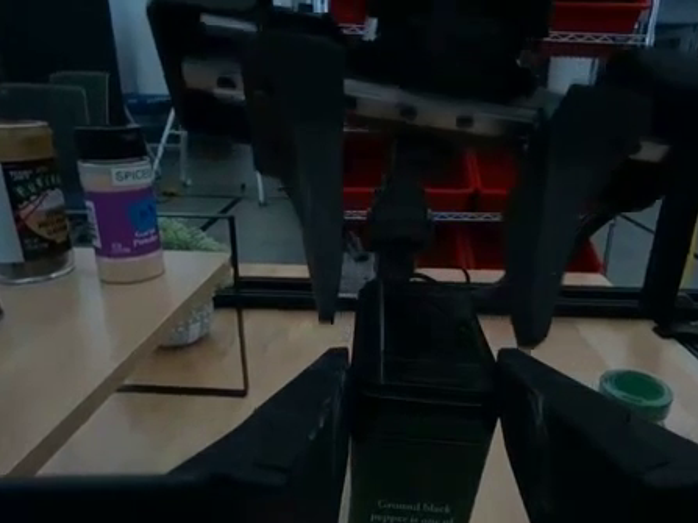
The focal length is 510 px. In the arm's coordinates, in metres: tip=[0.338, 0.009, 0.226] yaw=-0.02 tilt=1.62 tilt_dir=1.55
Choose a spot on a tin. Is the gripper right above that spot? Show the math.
Tin: pixel (419, 430)
Going straight down, the gripper lands at: (430, 374)
Error right in the picture: about -0.004 m
Error up in the picture: about -0.015 m
Picture right, in the arm's axes = (cos(yaw), sin(yaw)) = (cos(-0.02), sin(-0.02)) = (1.000, -0.020)
Picture up, in the arm's axes = (-sin(yaw), cos(yaw)) = (0.020, 1.000)
Move = error right * picture right + error up * picture up = -0.004 * (1.000, -0.020) + (-0.015) * (0.020, 1.000) = (-0.004, -0.015) m
Target = tip + move = (0.338, 0.009) + (-0.004, -0.015) = (0.334, -0.006) m
Distance to move = sqrt((-0.004)^2 + (-0.015)^2) = 0.016 m
Lined up (within 0.02 m)? 0.016 < 0.02, so yes
